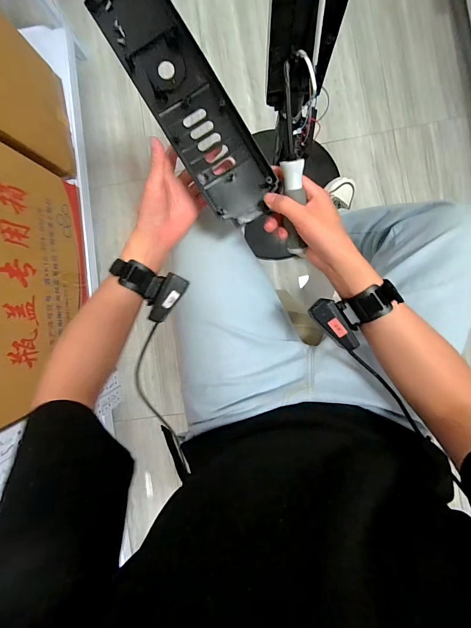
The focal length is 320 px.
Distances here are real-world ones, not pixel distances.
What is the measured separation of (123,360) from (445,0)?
67.35 inches

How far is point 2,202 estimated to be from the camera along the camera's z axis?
61.8 cm

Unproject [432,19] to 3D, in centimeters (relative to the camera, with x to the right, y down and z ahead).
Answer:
(70.0, -104.6, 105.4)

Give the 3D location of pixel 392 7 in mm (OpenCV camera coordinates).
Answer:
(562, -1100, 1057)

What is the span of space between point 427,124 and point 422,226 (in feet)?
2.510

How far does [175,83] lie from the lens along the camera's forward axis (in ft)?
1.242

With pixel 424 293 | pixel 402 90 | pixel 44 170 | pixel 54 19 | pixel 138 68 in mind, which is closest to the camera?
pixel 138 68

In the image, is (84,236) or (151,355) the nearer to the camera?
(84,236)

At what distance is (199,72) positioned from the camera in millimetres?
374

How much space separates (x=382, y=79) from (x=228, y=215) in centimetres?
106.7

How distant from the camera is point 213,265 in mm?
487

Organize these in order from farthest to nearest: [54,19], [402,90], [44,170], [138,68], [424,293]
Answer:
1. [402,90]
2. [54,19]
3. [44,170]
4. [424,293]
5. [138,68]

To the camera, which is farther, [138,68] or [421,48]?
[421,48]

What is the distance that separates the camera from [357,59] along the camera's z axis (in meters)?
1.037

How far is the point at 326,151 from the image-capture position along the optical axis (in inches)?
39.91

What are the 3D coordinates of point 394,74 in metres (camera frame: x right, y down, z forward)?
(0.550, -0.832, 1.041)

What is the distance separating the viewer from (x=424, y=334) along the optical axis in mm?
361

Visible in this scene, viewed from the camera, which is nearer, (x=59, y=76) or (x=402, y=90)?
(x=59, y=76)

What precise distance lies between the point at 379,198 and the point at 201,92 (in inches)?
32.67

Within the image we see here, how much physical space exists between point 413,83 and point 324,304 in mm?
1129

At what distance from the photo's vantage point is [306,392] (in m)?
0.456

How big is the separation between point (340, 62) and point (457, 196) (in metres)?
0.601

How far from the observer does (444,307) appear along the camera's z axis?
487 millimetres
